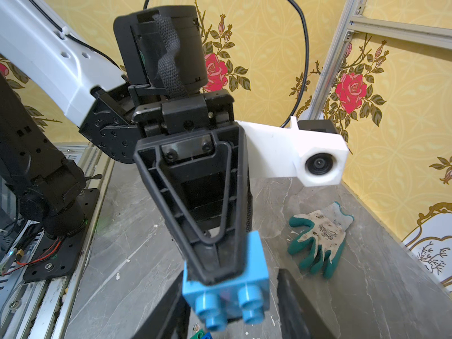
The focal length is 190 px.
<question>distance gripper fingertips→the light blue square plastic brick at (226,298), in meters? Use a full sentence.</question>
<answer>The distance from the fingertips to the light blue square plastic brick at (226,298) is 0.017 m.</answer>
